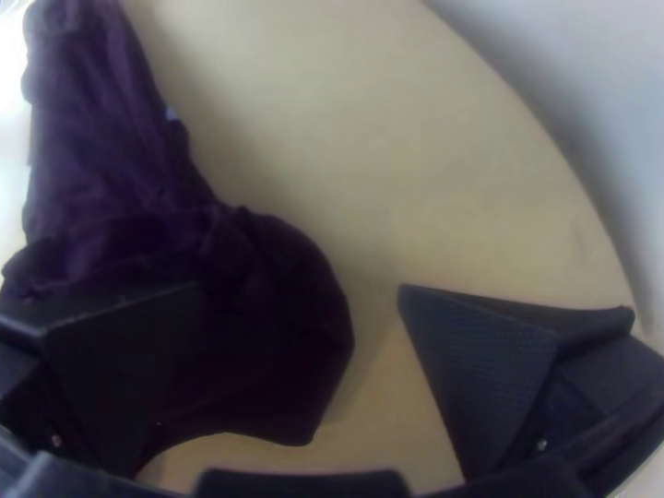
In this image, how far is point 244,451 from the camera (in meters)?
0.189

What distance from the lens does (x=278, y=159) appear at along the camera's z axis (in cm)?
21.4

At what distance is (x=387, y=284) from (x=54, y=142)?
0.285 m

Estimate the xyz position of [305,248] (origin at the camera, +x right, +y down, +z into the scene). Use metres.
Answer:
(-0.013, 0.000, 0.159)

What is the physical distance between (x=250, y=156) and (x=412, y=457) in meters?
0.251

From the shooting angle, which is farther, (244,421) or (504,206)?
(504,206)

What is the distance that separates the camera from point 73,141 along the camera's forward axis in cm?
17.7

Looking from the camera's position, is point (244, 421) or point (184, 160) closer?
point (244, 421)

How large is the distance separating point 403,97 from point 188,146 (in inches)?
6.68

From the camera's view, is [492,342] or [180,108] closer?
[492,342]

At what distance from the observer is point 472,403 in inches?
2.77

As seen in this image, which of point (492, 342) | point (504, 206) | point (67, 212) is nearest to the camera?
point (492, 342)

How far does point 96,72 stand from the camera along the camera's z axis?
19.3cm

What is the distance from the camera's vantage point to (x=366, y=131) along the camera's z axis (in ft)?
0.711

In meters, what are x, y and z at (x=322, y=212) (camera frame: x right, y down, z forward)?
(-0.006, -0.024, 0.209)

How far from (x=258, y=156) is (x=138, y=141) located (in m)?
0.091

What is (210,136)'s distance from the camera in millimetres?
215

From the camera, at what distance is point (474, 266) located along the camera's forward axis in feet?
0.675

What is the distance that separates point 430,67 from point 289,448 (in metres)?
0.313

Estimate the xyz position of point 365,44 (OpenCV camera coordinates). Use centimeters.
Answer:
(3.2, -17.1, 22.7)

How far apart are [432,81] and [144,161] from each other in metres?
0.230

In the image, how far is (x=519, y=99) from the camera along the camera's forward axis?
0.733ft

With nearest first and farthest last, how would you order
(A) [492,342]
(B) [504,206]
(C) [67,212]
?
1. (A) [492,342]
2. (C) [67,212]
3. (B) [504,206]
